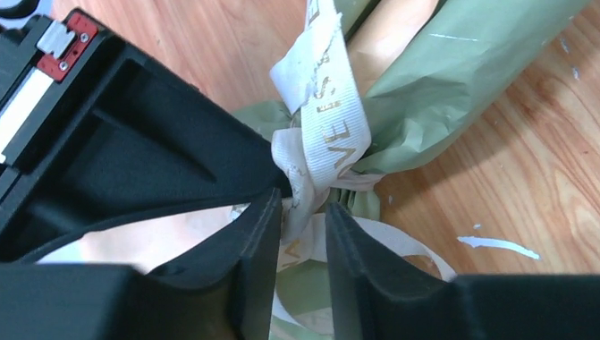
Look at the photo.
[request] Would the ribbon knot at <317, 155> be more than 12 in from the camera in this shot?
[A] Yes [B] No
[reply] B
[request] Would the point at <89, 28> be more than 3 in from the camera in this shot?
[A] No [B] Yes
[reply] B
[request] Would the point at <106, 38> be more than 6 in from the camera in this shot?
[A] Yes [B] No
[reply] B
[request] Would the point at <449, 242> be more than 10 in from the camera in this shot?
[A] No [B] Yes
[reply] A
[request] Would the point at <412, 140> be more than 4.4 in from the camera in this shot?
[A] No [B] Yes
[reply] B
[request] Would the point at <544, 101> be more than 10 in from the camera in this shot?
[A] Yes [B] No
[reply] B
